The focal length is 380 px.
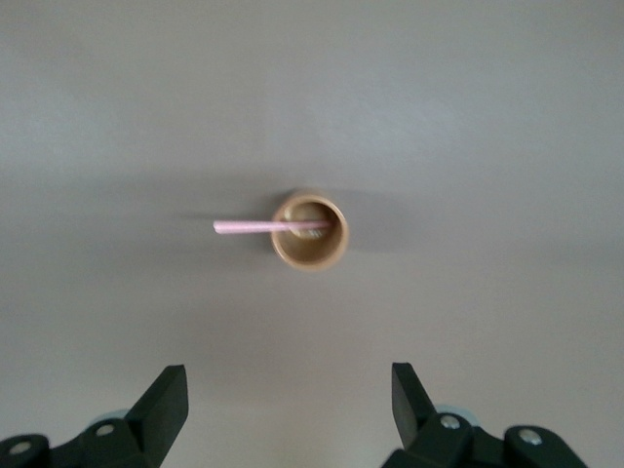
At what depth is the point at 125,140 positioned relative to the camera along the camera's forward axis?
50.3 cm

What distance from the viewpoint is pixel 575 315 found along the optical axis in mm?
553

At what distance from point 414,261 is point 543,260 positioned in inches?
7.25

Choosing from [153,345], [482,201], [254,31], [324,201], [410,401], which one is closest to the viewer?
[410,401]

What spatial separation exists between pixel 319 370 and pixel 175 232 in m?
0.298

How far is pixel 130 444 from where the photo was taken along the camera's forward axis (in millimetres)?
100

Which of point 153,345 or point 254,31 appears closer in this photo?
point 254,31

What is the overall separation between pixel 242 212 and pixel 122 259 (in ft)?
0.623

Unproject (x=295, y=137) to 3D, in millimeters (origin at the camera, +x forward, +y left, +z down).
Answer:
(500, 25, -129)

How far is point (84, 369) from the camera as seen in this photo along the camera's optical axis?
0.582 meters

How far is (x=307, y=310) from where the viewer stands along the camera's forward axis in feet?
1.824

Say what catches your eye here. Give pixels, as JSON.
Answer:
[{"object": "chopstick", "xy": [259, 225]}]

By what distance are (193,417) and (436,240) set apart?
1.535ft

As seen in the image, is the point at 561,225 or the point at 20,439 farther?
the point at 561,225

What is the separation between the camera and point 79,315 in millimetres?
561

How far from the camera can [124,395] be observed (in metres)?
0.592

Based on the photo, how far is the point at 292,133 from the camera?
1.637ft

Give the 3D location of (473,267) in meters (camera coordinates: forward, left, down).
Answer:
(0.538, -0.227, 0.046)
